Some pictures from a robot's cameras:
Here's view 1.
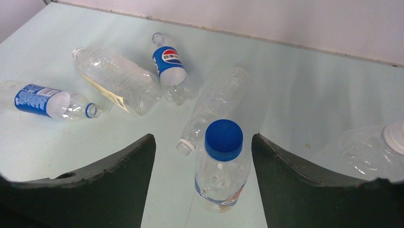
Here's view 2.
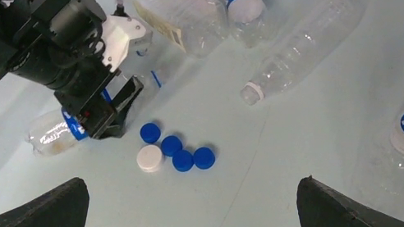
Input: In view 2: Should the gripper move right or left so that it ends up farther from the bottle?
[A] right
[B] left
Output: B
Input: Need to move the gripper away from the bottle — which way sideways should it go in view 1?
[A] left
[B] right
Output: B
